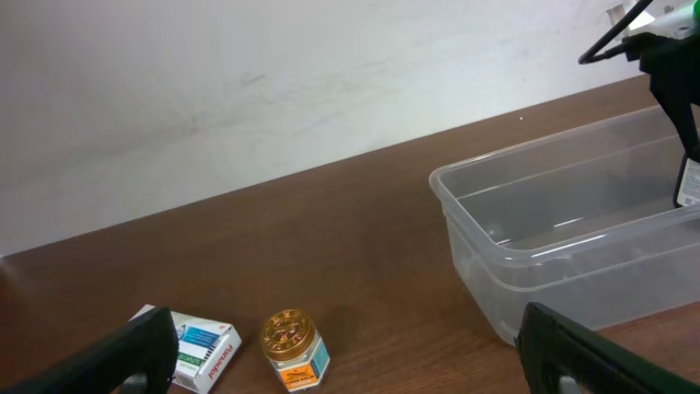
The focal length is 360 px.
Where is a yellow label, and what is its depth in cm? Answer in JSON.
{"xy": [300, 377], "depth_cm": 26.2}
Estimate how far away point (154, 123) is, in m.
0.55
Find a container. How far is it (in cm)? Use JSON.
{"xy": [555, 219], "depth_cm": 35.1}
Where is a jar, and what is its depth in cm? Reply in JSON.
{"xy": [295, 350], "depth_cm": 25.0}
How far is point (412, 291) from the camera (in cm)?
33.7
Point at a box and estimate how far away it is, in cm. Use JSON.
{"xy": [210, 339], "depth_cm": 29.9}
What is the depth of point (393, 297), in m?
0.34
